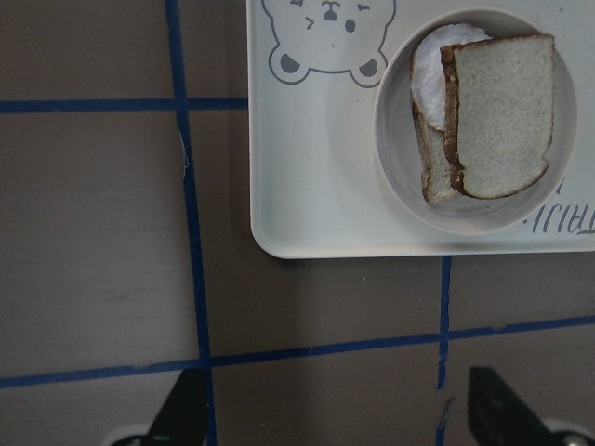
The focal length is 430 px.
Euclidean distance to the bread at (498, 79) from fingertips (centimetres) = 31.3
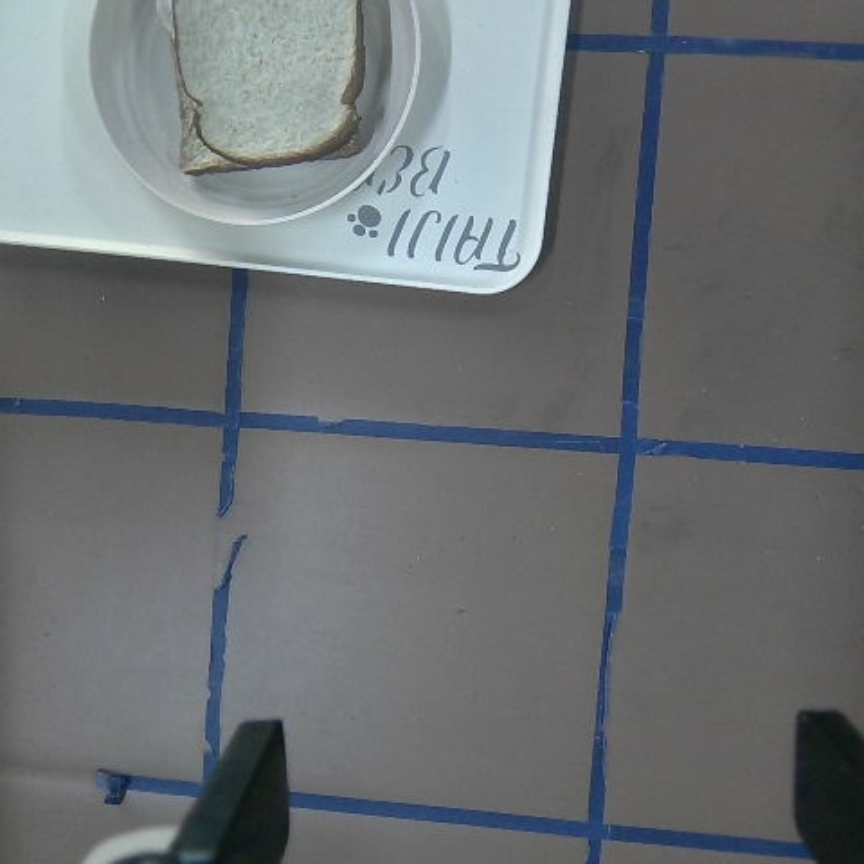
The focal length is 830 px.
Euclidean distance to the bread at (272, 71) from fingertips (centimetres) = 42.7
